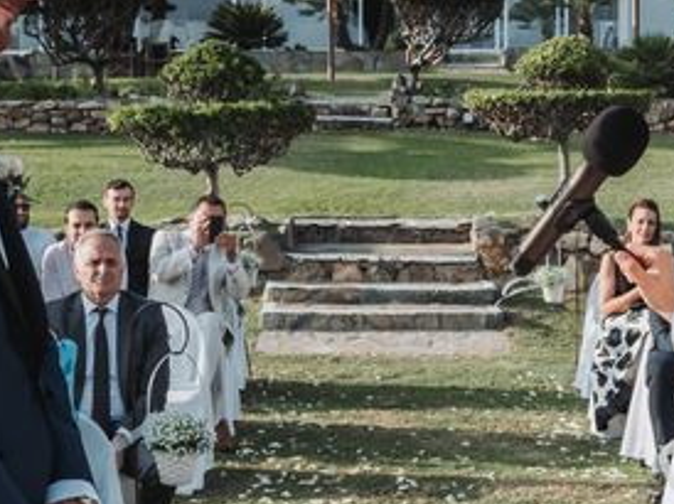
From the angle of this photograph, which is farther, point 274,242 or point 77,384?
point 274,242

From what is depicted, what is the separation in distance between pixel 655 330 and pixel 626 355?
3.08 ft

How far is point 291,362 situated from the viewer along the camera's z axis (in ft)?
44.3

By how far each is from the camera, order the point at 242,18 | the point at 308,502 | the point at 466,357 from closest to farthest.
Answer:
the point at 308,502 → the point at 466,357 → the point at 242,18

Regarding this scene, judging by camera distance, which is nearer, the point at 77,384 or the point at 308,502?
the point at 77,384

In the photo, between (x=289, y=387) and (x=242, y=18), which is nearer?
(x=289, y=387)

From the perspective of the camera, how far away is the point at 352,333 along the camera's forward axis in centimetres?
1484

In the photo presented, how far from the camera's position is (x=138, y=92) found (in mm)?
25440

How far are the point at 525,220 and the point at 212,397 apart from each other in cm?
792

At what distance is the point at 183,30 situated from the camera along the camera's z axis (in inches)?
1325

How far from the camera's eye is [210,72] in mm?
16779

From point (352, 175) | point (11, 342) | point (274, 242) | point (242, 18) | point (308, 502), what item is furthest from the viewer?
point (242, 18)

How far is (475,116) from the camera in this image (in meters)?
23.7

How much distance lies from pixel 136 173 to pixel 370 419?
32.9 ft

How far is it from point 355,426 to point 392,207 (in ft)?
26.3

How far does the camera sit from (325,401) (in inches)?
465

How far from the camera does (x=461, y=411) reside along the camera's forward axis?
11.3 meters

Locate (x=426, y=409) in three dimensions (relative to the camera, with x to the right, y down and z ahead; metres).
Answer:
(0.70, 1.23, 11.45)

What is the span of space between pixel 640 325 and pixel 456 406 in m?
1.96

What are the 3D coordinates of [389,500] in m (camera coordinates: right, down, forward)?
(0.31, 1.47, 8.69)

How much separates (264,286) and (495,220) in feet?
9.51

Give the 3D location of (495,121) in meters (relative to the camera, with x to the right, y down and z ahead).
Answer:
(2.04, -1.67, 18.84)

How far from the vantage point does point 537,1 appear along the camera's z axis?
110 feet
